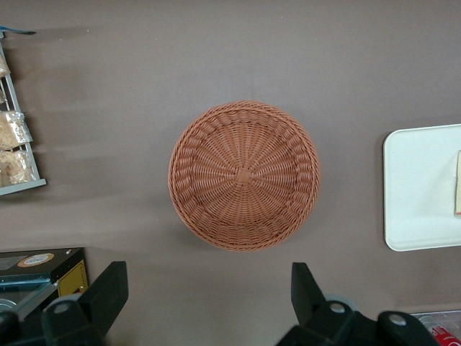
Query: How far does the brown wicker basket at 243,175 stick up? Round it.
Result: It stands 6 cm high.
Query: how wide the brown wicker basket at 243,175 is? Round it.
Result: 29 cm wide.
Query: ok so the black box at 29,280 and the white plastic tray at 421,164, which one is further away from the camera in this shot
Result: The white plastic tray is farther.
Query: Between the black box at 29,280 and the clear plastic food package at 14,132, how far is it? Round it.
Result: roughly 28 cm
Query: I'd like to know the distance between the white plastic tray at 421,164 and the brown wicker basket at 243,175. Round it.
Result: About 38 cm.
